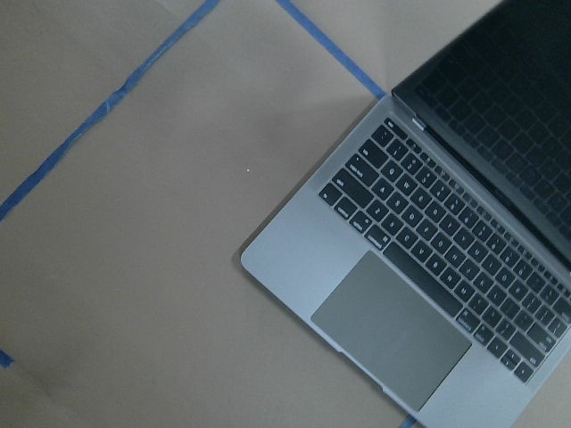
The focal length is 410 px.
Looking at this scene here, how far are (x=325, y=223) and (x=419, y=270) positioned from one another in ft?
0.333

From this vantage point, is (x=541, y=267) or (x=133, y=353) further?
(x=541, y=267)

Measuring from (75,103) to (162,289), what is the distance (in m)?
0.177

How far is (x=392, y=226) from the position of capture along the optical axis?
390mm

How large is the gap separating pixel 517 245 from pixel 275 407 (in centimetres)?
28.0

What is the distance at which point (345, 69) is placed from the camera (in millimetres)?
392

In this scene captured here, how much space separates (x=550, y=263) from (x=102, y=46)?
47.0cm

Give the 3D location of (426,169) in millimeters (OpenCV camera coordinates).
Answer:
(135, -45, 396)

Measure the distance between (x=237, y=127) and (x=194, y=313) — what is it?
17.0cm

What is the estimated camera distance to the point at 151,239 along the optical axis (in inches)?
14.29

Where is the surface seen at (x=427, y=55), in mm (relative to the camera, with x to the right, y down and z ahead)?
(138, -157, 404)

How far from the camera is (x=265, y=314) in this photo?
0.375 metres

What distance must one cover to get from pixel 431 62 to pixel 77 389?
399 millimetres

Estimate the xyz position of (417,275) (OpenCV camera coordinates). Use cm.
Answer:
(12.5, 5.6, 39.3)

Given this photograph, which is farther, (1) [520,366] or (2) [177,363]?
(1) [520,366]

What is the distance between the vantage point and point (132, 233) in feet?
1.184

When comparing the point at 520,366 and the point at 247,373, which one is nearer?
the point at 247,373

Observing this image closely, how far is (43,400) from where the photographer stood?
1.138 ft

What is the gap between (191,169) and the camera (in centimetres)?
37.0

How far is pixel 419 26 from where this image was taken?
15.89 inches

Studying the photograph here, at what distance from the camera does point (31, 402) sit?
1.134 feet
